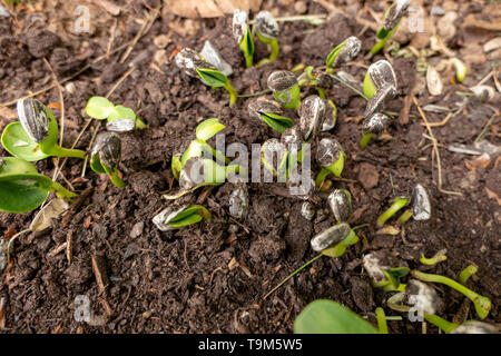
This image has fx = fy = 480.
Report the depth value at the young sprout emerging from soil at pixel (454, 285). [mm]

Around 124 millimetres.

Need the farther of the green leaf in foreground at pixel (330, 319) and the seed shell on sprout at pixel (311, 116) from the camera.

It's the seed shell on sprout.

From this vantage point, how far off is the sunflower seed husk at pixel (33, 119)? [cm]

The camera is 11.8 centimetres from the sunflower seed husk at pixel (33, 119).

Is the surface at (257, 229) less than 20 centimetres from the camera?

Yep

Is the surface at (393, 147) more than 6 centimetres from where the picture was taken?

Yep

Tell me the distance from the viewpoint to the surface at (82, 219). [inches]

It's about 5.1 inches away.

